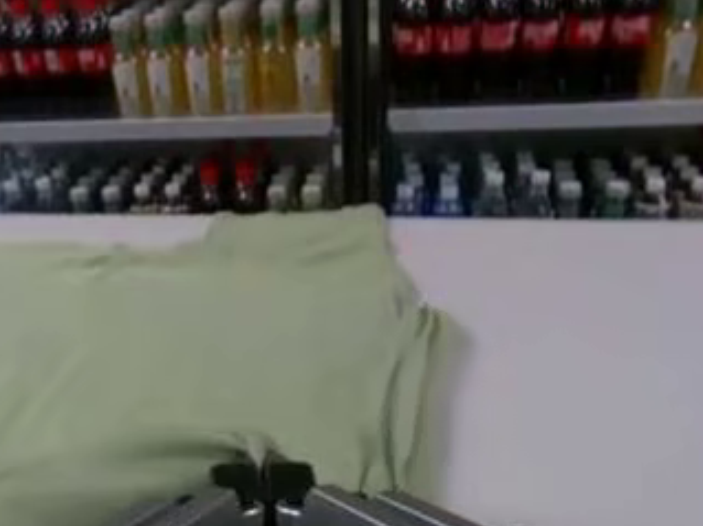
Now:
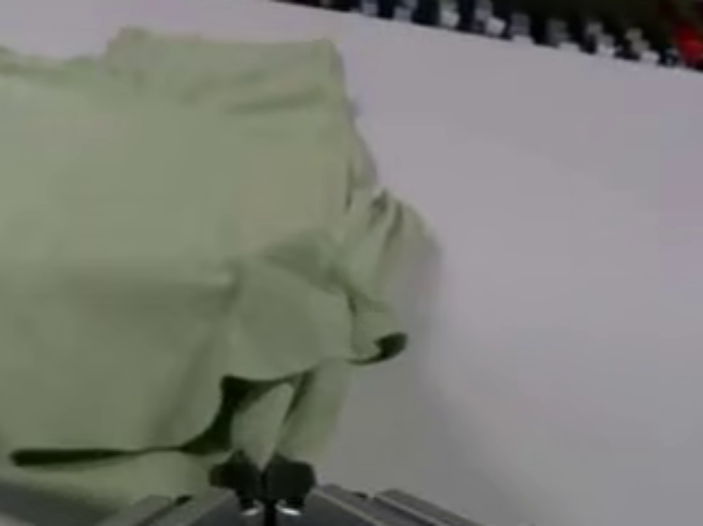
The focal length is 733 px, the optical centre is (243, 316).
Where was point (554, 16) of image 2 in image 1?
[597, 156]
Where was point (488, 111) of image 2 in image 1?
[560, 299]
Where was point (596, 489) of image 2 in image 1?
out of view
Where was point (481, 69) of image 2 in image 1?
[544, 254]
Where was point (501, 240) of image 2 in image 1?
[606, 444]
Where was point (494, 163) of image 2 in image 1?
[580, 357]
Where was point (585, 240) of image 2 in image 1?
[692, 431]
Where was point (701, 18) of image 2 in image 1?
out of view
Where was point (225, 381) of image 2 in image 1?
out of view
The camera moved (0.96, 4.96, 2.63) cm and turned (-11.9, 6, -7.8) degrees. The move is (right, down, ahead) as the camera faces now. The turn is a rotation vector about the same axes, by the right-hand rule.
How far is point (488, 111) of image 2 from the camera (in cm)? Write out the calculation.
Match in image 1: (560, 299)
Lens distortion: small
Corrected for the turn = (560, 299) rotated by (11.9, -6, 7.8) degrees = (488, 186)
Shift in y = 186 − 111 = 75 px
Pixels from centre = 186 − 316 = -130 px
Depth = (focal length × move down − pixels from centre × move ahead) / shift = (733 × 4.96 − (-130) × 2.63) / 75 = (3635.68 − (-341.9)) / 75 = 3977.58 / 75 = 53.0 cm
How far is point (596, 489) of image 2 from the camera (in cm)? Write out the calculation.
Match in image 1: out of view, so can't triangulate
Estimated depth ≈ 28.1 cm
